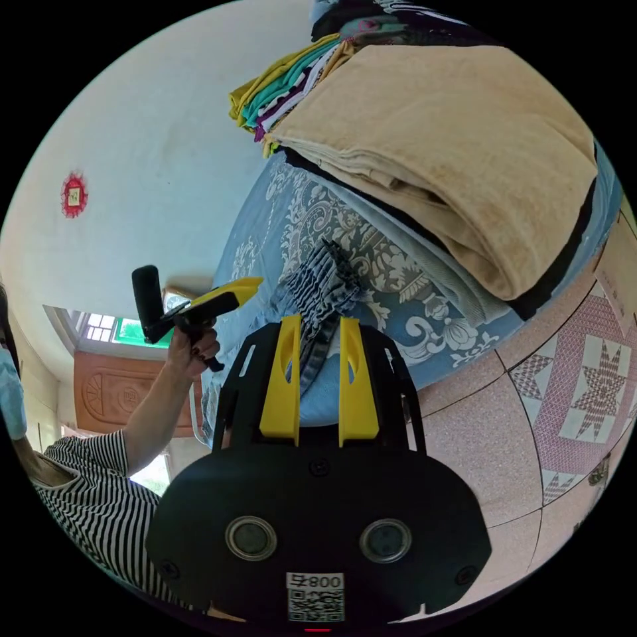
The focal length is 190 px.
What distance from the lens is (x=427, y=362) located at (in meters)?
0.205

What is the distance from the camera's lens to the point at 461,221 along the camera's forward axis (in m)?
0.081

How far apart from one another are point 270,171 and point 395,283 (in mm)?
832

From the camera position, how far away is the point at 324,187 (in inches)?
14.29

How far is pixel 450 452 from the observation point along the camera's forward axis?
1.798 feet

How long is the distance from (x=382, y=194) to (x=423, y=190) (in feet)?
0.131

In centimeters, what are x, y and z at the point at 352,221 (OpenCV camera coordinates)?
(6.0, -17.6, 29.5)

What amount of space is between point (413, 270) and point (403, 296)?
0.036 m

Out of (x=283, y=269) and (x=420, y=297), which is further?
(x=283, y=269)

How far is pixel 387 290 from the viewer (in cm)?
23.7

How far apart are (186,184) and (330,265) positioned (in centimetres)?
98.1

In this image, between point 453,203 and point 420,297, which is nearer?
point 453,203

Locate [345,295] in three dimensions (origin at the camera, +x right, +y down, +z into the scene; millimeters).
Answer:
(38, -37, 253)

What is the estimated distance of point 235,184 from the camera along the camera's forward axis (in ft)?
2.520

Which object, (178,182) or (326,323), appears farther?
(178,182)

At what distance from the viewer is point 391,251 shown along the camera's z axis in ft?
0.771

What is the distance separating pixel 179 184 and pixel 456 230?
44.05 inches

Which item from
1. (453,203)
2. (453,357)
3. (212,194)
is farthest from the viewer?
(212,194)

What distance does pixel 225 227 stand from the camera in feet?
3.246

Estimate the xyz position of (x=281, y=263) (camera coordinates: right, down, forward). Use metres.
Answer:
(-0.096, -0.156, 0.470)

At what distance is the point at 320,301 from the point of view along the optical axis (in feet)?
0.866

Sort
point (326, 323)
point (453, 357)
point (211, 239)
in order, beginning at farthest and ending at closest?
point (211, 239) > point (326, 323) > point (453, 357)

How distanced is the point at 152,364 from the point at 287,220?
108.56 inches
